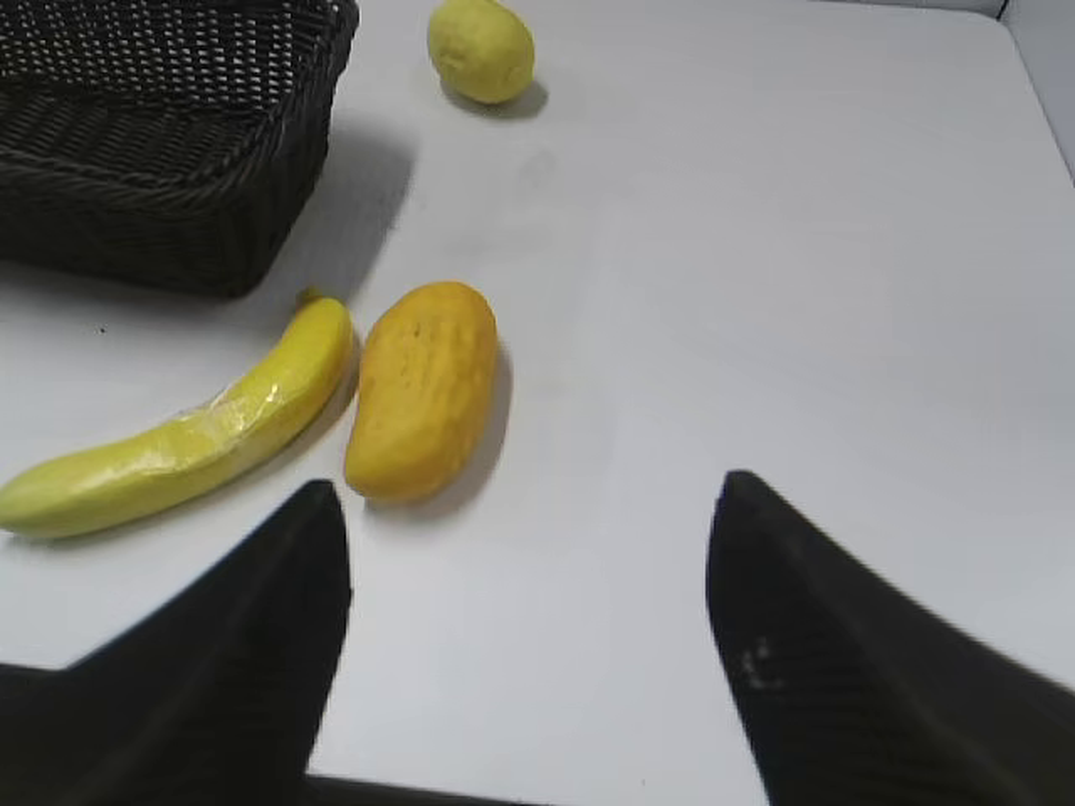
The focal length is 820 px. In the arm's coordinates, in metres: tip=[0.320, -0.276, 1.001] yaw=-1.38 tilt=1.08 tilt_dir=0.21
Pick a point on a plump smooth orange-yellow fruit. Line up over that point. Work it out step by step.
Plump smooth orange-yellow fruit: at (420, 390)
Where the gripper would land: below the image
Gap right in the image ≈ -0.052 m
Gap up in the image ≈ 0.155 m
Image right, in the arm's axes = (cos(yaw), sin(yaw)) = (cos(-1.38), sin(-1.38)) = (0.190, -0.982)
Image up, in the arm's axes = (-sin(yaw), cos(yaw)) = (0.982, 0.190)
Move = gap right * image right + gap up * image up = -0.052 * (0.190, -0.982) + 0.155 * (0.982, 0.190) = (0.142, 0.081) m
Goal = tip + move = (0.320, -0.276) + (0.142, 0.081) = (0.462, -0.195) m
Distance to move = sqrt(0.142^2 + 0.081^2) = 0.163 m
Already lined up (within 0.02 m)? 0.163 >= 0.02, so no
